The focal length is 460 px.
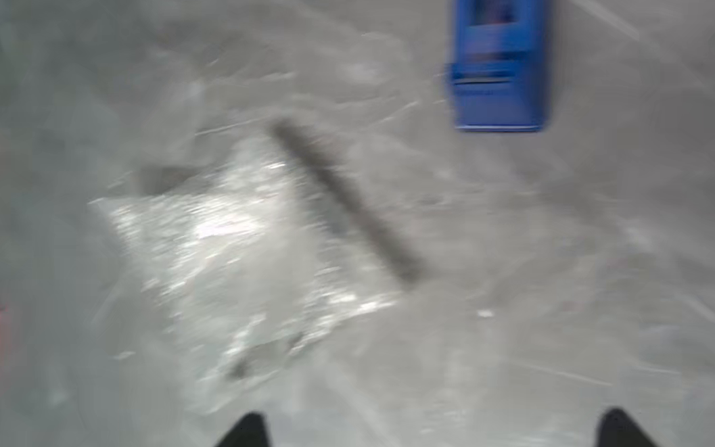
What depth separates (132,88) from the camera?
468 mm

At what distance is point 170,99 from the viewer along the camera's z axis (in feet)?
1.449

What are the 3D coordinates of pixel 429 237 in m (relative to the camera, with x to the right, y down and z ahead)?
(0.051, 0.008, 0.309)

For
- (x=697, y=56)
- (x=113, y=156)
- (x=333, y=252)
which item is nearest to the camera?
(x=697, y=56)

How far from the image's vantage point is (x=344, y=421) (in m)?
0.318

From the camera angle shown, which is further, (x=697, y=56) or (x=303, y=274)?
(x=303, y=274)

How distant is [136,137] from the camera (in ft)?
1.484

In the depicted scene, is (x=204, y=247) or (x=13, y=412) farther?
(x=13, y=412)

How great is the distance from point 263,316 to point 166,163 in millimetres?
170

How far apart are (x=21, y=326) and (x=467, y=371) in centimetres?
43.4

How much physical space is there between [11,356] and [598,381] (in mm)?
515

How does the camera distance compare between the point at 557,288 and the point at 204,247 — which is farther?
the point at 204,247

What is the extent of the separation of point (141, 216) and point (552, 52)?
0.367 m

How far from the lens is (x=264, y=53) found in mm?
399

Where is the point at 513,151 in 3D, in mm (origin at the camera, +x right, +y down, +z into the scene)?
(105, -45, 292)

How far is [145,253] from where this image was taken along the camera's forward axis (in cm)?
42.1

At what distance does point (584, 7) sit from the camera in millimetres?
282

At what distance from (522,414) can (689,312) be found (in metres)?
0.108

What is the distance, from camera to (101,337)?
1.408 feet

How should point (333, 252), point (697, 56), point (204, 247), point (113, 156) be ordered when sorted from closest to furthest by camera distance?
point (697, 56) → point (333, 252) → point (204, 247) → point (113, 156)

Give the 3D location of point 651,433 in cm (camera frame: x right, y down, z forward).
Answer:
(16.1, 10.6, 24.1)

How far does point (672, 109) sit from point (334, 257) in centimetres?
23.8

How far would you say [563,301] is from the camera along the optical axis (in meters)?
0.267
